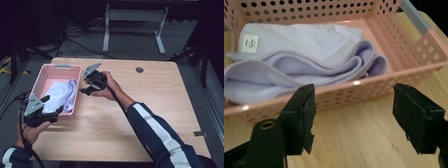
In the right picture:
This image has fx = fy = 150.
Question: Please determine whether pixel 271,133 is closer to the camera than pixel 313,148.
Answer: yes

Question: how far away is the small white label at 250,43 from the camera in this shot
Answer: 23 cm

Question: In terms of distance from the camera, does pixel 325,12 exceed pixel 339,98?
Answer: yes

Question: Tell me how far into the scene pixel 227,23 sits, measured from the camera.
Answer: 22 cm

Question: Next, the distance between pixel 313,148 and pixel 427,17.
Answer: 41 cm

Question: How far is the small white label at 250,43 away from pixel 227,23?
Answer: 4 cm

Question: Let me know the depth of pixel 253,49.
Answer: 23 cm

